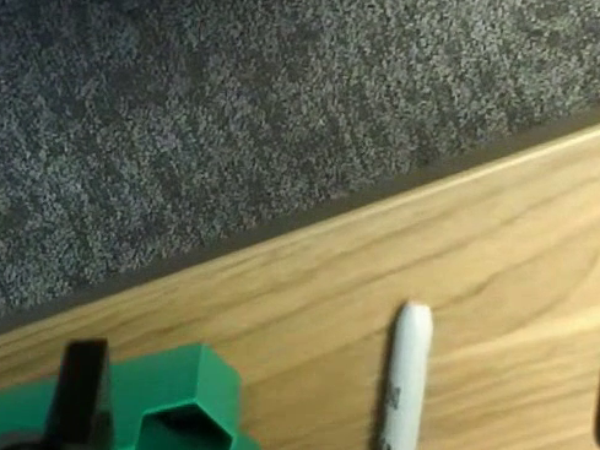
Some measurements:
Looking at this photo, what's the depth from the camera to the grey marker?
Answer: 281 mm.
